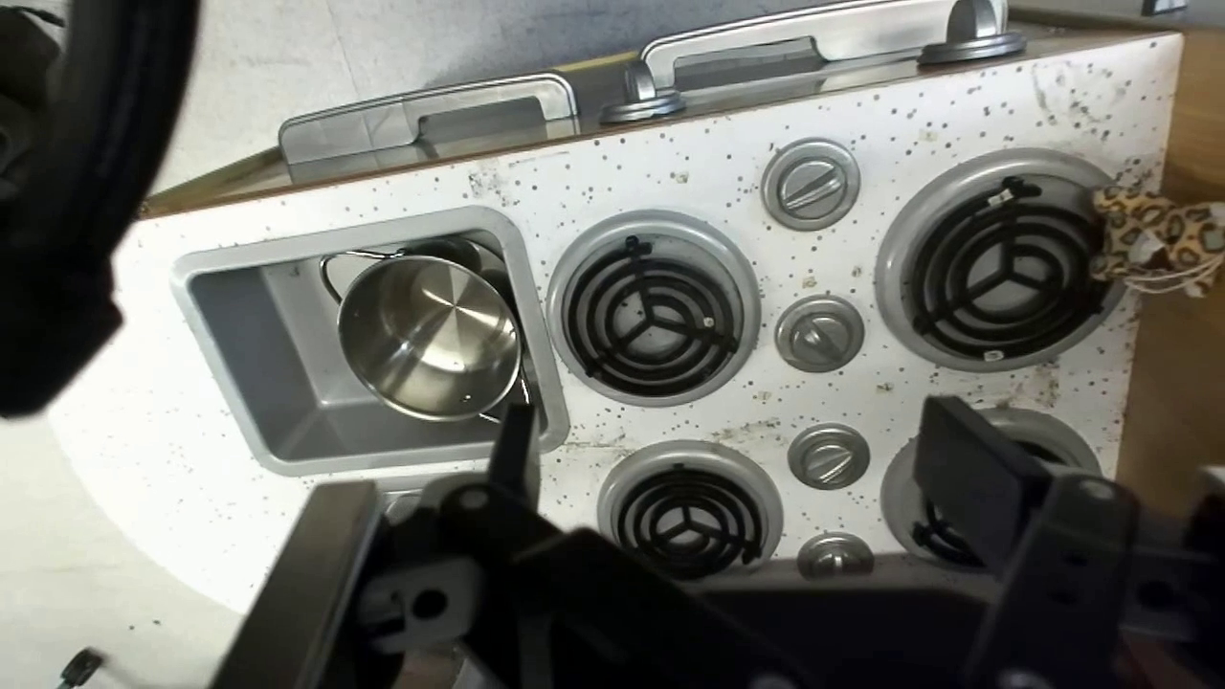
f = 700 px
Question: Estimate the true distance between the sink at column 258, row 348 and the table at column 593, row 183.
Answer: 29.8 cm.

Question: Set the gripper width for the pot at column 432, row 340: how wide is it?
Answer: 12.9 cm.

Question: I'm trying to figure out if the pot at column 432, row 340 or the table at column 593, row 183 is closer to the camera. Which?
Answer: The table.

